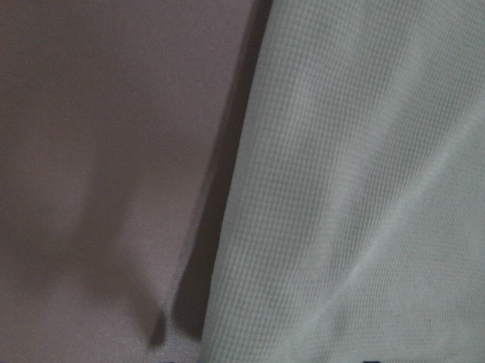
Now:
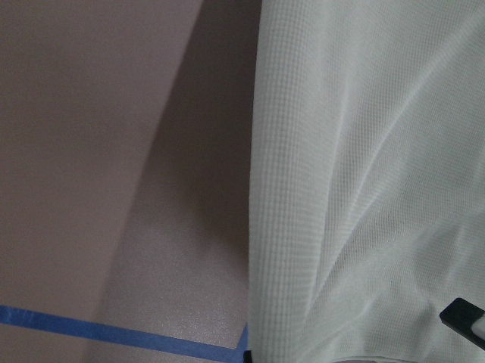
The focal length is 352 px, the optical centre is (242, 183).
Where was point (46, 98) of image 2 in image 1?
out of view
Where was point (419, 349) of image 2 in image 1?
out of view
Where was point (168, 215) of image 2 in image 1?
[76, 202]
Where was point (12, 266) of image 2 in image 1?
out of view
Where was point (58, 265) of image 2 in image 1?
out of view
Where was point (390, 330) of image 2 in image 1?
out of view
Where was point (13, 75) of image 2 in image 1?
out of view
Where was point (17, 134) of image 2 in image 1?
out of view
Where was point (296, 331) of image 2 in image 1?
out of view
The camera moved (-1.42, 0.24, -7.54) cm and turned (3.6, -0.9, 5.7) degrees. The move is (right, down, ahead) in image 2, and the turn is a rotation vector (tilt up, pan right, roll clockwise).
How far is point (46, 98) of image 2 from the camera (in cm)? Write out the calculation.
In image 1: out of view, so can't triangulate
Depth ≈ 17.4 cm
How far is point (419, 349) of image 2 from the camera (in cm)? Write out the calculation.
In image 1: out of view, so can't triangulate
Depth ≈ 21.9 cm
